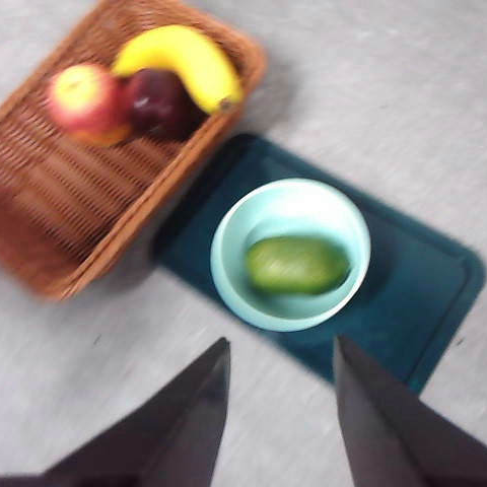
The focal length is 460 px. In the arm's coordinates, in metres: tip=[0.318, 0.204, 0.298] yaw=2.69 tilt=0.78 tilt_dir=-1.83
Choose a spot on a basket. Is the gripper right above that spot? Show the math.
Basket: at (79, 183)
Where the gripper would land: (339, 404)
Gap right in the picture ≈ -0.244 m
Gap up in the picture ≈ 0.204 m
Picture right, in the arm's axes = (cos(yaw), sin(yaw)) = (cos(2.69), sin(2.69)) = (-0.900, 0.436)
Picture up, in the arm's axes = (-sin(yaw), cos(yaw)) = (-0.436, -0.900)
Move = gap right · picture right + gap up · picture up = -0.244 · (-0.900, 0.436) + 0.204 · (-0.436, -0.900) = (0.131, -0.290) m
Goal = tip + move = (0.318, 0.204) + (0.131, -0.290) = (0.449, -0.086) m
Distance to move = √(0.131² + (-0.290)²) = 0.318 m
Lined up (within 0.02 m)? 0.318 ≥ 0.02, so no
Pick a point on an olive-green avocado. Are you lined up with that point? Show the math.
Olive-green avocado: at (296, 264)
Where the gripper would land: (339, 404)
Gap right in the picture ≈ -0.025 m
Gap up in the picture ≈ 0.098 m
Picture right, in the arm's axes = (cos(yaw), sin(yaw)) = (cos(2.69), sin(2.69)) = (-0.900, 0.436)
Picture up, in the arm's axes = (-sin(yaw), cos(yaw)) = (-0.436, -0.900)
Move = gap right · picture right + gap up · picture up = -0.025 · (-0.900, 0.436) + 0.098 · (-0.436, -0.900) = (-0.020, -0.099) m
Goal = tip + move = (0.318, 0.204) + (-0.020, -0.099) = (0.298, 0.105) m
Distance to move = √((-0.020)² + (-0.099)²) = 0.101 m
Lined up (within 0.02 m)? 0.101 ≥ 0.02, so no
